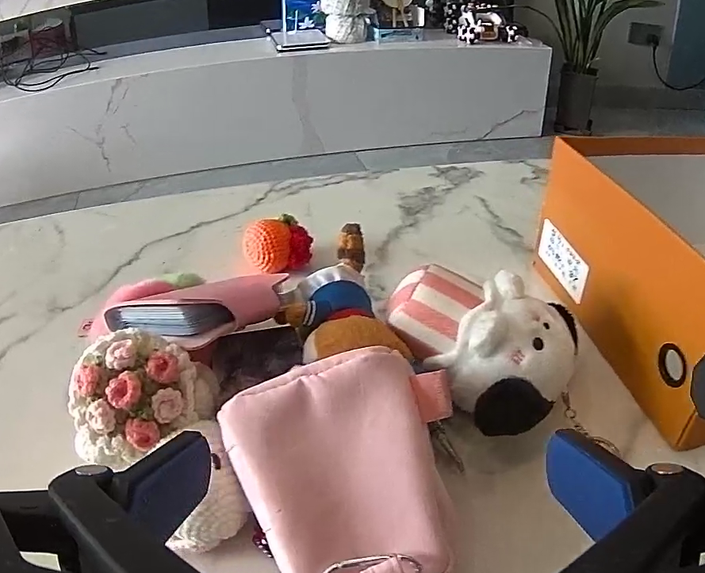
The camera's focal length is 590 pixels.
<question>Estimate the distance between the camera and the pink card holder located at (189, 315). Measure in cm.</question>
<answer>30.4 centimeters</answer>
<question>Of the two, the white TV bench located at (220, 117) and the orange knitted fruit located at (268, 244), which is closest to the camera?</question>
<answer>the orange knitted fruit</answer>
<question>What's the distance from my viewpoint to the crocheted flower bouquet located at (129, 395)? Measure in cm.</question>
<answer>26.1 centimeters</answer>
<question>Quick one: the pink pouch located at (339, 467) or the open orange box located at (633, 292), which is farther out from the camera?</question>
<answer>the open orange box</answer>
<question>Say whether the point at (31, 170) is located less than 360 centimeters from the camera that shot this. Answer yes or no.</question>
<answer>yes</answer>
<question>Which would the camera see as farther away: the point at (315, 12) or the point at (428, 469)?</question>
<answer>the point at (315, 12)</answer>
